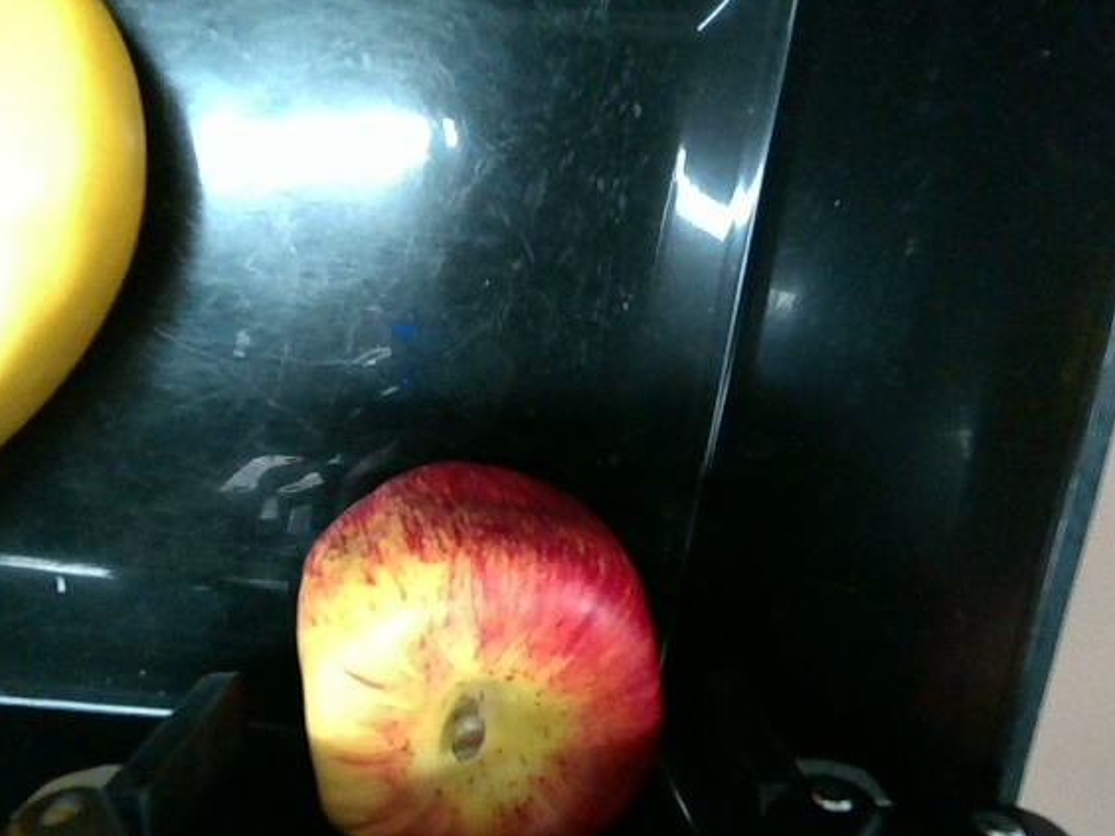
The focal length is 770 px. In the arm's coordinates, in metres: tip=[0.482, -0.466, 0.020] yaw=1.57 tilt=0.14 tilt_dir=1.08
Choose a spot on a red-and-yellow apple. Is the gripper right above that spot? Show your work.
Red-and-yellow apple: pixel (481, 674)
Going straight down, the gripper lands at: (476, 687)
Gap right in the picture ≈ -0.001 m
Gap up in the picture ≈ 0.022 m
Picture right, in the arm's axes = (cos(yaw), sin(yaw)) = (cos(1.57), sin(1.57)) = (0.001, 1.000)
Picture up, in the arm's axes = (-sin(yaw), cos(yaw)) = (-1.000, 0.001)
Move = gap right × picture right + gap up × picture up = -0.001 × (0.001, 1.000) + 0.022 × (-1.000, 0.001) = (-0.022, -0.001) m
Target = tip + move = (0.482, -0.466) + (-0.022, -0.001) = (0.460, -0.467) m
Distance to move = √((-0.022)² + (-0.001)²) = 0.022 m
Lined up (within 0.02 m)? 0.022 ≥ 0.02, so no
